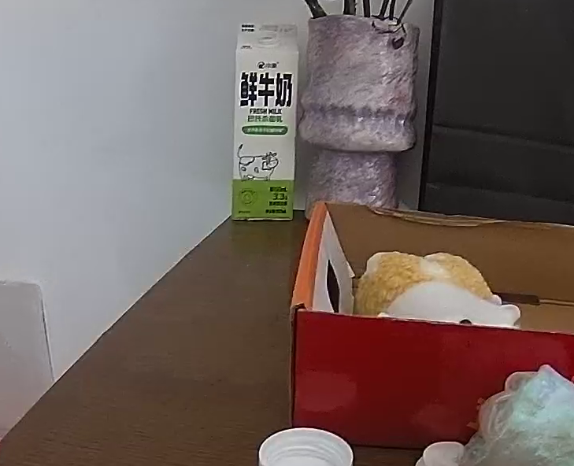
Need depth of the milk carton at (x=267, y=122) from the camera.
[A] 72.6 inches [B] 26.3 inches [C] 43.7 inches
B
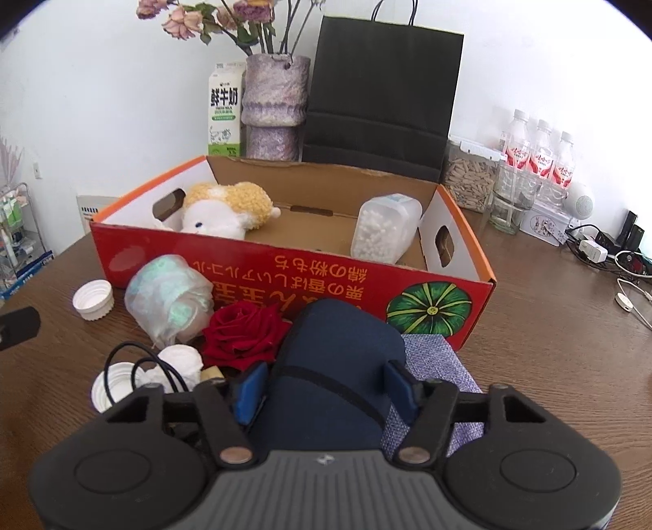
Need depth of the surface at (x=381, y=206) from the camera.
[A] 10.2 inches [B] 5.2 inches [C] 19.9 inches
A
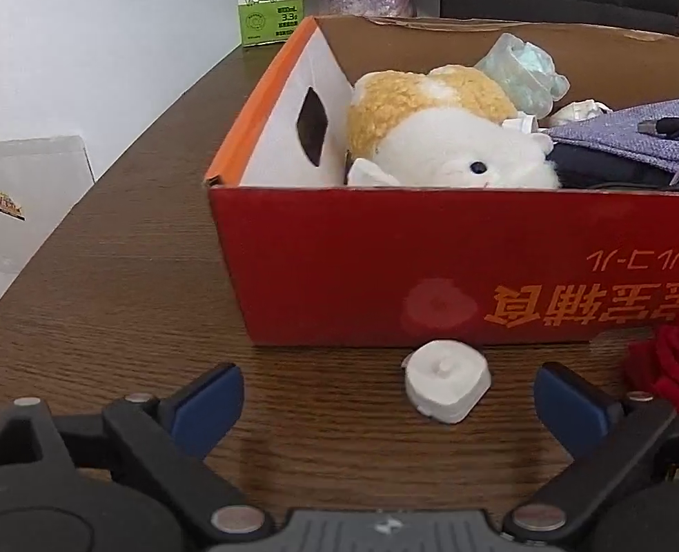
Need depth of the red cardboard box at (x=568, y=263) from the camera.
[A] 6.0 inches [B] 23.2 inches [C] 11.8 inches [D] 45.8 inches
A
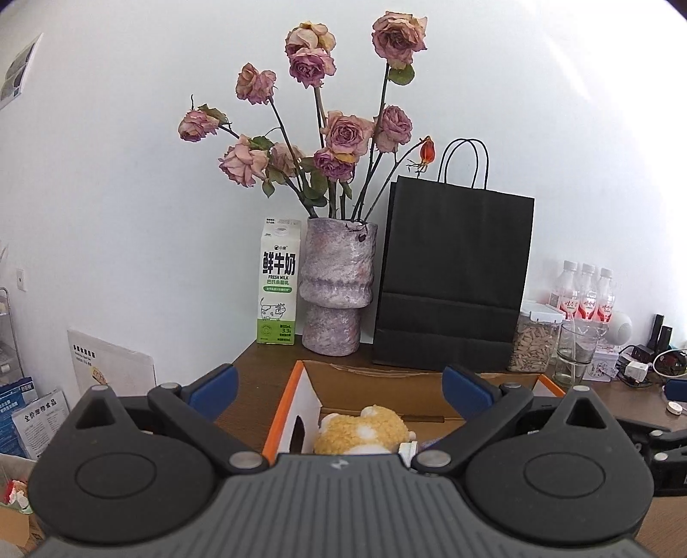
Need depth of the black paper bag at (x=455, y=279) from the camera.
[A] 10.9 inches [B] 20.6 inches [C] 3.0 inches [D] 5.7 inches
B
